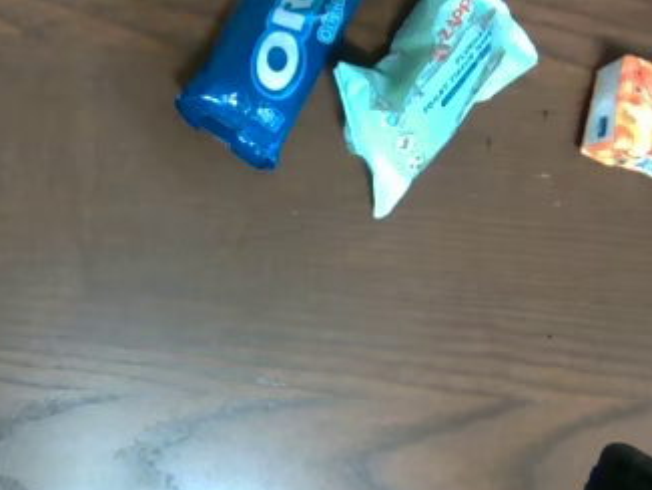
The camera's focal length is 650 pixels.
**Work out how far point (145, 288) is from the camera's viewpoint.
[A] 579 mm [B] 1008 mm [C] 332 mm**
[C] 332 mm

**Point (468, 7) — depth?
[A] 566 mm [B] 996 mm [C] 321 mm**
[C] 321 mm

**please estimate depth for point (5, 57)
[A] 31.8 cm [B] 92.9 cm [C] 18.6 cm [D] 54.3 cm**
[A] 31.8 cm

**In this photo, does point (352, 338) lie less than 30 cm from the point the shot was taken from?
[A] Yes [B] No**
[B] No

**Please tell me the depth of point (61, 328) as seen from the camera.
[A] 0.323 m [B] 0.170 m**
[A] 0.323 m

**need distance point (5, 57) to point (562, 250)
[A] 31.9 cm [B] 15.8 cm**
[A] 31.9 cm

